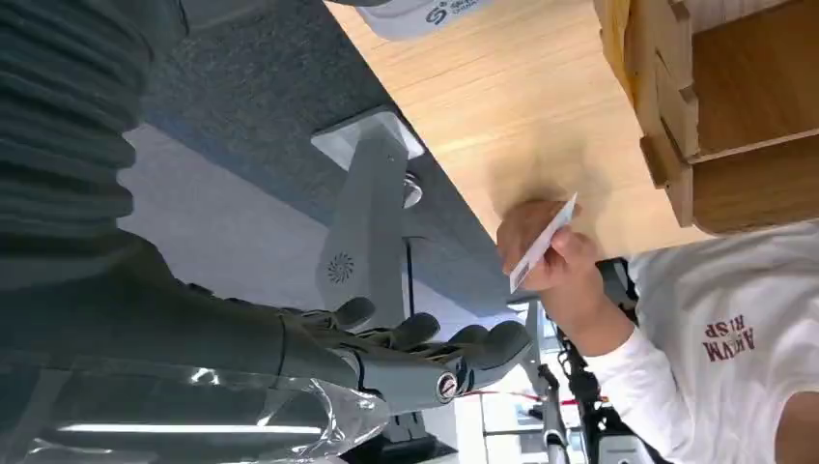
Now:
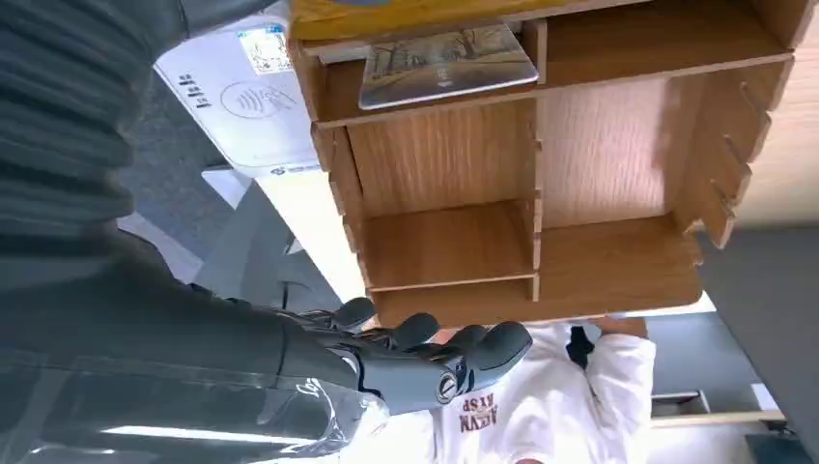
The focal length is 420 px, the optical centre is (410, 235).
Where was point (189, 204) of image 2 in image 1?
[306, 174]
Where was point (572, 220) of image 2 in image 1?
out of view
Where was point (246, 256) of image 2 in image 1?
[368, 214]
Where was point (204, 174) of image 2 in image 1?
[313, 141]
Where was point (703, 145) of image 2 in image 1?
out of view
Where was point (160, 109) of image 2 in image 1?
[262, 83]
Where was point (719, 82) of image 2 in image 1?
out of view
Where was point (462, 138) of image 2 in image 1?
out of view
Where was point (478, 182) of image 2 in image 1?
out of view
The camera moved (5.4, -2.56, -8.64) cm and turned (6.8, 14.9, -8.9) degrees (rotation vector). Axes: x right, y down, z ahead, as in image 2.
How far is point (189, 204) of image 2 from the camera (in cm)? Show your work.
Same point in image 1: (306, 174)
Lens distortion: small
With the camera's turn undone = (306, 174) rotated by (-6.8, -14.9, 8.9) degrees = (190, 195)
Shift in y = 195 − 204 = -9 px, too small to triangulate
Depth by eye ≈ 166.2 cm
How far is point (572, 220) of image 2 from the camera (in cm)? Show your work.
Same point in image 1: out of view, so can't triangulate
Depth by eye ≈ 27.1 cm
